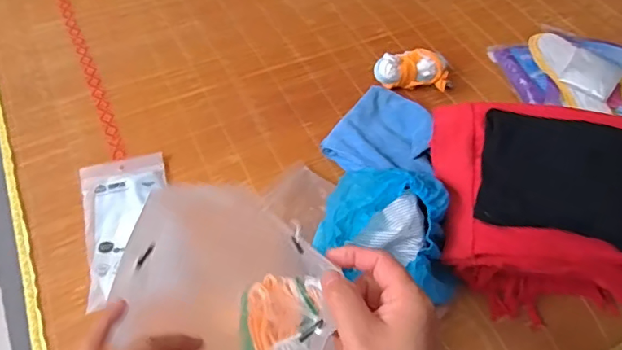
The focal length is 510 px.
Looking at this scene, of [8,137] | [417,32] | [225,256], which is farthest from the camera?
[417,32]

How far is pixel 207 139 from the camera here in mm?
796

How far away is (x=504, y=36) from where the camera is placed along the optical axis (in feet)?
3.33

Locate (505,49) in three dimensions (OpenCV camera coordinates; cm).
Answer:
(35.5, -22.9, 93.2)

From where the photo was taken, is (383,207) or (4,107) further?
(4,107)

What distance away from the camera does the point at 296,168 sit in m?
0.74

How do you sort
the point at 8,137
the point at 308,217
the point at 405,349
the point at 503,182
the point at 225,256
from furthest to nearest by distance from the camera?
the point at 8,137, the point at 308,217, the point at 503,182, the point at 225,256, the point at 405,349

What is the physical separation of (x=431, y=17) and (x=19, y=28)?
2.578ft

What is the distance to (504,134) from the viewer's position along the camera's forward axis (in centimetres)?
64.6

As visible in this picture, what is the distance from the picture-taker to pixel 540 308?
26.00 inches

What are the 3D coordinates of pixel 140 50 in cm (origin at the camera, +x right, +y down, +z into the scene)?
(-30.5, -22.4, 91.7)

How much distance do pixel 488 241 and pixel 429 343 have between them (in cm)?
31.7

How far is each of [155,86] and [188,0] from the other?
10.14 inches

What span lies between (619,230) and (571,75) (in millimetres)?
325

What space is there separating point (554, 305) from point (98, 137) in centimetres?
69.4

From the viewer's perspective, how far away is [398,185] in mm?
610

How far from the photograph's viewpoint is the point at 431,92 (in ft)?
2.89

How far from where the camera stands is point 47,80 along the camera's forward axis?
0.86 m

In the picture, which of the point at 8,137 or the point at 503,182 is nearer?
the point at 503,182

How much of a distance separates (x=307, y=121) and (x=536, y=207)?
0.37 metres

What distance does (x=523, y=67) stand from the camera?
900 millimetres

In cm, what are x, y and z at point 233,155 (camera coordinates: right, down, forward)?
(-11.8, -3.0, 77.7)

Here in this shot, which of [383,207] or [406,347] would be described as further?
[383,207]
